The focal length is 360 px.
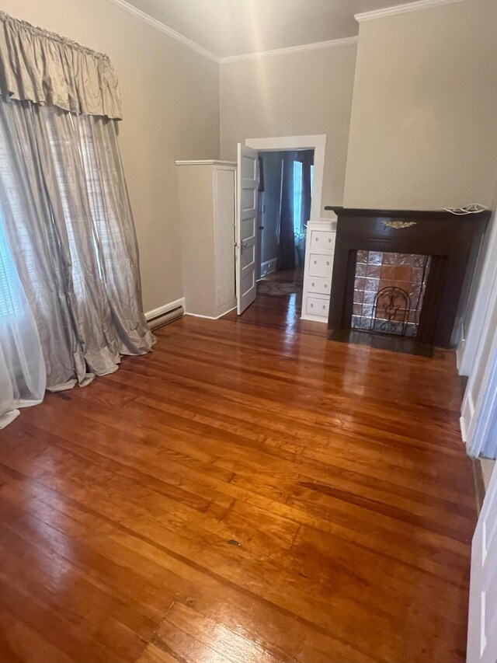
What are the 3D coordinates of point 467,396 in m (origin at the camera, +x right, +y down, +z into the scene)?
(1.42, 0.43, 2.34)

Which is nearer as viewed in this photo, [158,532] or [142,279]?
[158,532]

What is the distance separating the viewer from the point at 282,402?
2.55m

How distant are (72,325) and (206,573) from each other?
6.66 feet

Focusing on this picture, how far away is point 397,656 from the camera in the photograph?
3.81ft

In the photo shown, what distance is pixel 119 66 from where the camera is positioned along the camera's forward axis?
295 centimetres

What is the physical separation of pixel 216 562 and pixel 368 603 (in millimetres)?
589

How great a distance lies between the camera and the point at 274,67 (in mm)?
3947

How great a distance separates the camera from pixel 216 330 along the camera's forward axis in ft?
12.6

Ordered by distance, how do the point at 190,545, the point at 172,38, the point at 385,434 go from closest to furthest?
the point at 190,545 < the point at 385,434 < the point at 172,38

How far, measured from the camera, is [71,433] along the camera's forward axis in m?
2.22

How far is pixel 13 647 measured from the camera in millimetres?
1183

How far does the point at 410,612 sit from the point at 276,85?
463cm

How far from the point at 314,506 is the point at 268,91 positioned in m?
4.25

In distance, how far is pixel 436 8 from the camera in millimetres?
2840

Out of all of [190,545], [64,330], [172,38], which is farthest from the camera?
[172,38]

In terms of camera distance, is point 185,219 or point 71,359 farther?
point 185,219

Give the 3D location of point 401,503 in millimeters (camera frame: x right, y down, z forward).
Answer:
(733, 825, 1726)

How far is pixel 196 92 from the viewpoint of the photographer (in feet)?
12.9

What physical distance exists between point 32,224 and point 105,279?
695mm

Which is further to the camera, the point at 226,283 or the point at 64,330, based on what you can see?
the point at 226,283

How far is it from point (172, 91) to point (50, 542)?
388 centimetres

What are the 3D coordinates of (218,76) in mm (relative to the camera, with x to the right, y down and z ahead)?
(-352, -2999, 4227)
